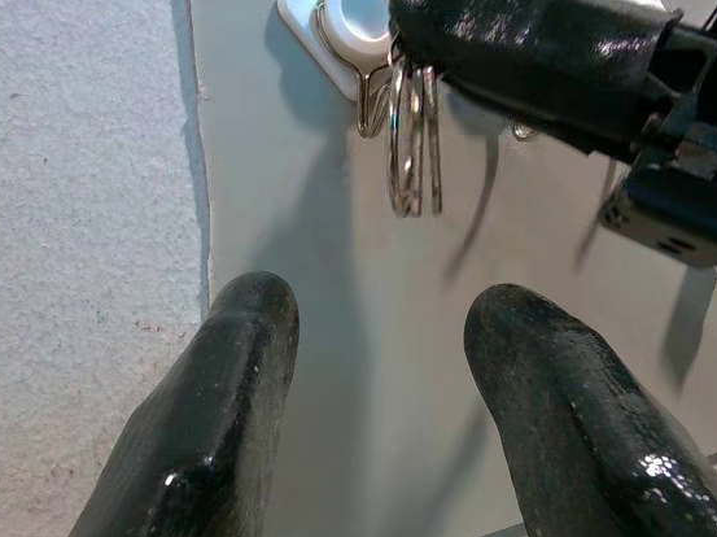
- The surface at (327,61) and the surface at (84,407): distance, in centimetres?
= 12.8
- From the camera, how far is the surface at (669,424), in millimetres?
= 62
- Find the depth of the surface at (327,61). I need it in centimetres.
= 16.2
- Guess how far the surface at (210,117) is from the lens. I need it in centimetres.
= 15.4
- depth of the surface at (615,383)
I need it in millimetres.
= 66
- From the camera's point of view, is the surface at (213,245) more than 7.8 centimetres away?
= yep
